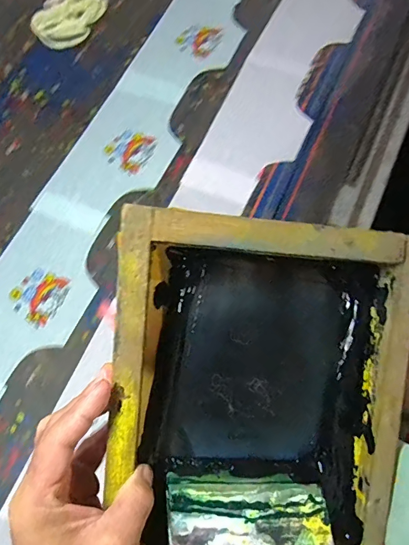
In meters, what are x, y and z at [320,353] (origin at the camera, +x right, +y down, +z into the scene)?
(0.097, 0.070, 0.343)

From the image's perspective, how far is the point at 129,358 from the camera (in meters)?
0.284

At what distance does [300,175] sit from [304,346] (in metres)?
0.420

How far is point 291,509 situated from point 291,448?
0.154ft

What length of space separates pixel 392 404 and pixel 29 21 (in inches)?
37.05

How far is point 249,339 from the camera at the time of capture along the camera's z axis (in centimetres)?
33.4

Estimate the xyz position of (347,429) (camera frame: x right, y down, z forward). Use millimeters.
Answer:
(122, 136, 343)

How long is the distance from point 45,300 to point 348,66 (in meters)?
0.671

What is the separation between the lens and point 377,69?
79.0cm

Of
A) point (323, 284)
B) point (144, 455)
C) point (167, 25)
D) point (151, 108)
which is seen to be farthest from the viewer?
point (167, 25)

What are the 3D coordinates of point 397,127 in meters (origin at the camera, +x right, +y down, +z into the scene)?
(0.318, -0.233, 0.731)

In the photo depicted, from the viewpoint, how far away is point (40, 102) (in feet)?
2.519

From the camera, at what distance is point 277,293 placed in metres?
0.340

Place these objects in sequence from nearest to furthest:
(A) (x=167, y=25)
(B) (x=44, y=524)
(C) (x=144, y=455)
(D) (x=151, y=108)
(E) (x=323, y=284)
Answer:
(B) (x=44, y=524) < (C) (x=144, y=455) < (E) (x=323, y=284) < (D) (x=151, y=108) < (A) (x=167, y=25)

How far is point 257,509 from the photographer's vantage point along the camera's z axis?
303mm

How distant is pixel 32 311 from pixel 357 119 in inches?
24.44

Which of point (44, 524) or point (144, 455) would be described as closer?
point (44, 524)

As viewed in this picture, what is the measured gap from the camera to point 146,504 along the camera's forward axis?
0.846ft

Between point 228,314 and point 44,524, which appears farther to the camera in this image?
point 228,314

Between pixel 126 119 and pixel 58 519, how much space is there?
25.81 inches

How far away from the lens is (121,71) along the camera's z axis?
0.798m

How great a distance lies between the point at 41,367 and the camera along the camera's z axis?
1.807 feet

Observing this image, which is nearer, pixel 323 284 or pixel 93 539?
pixel 93 539
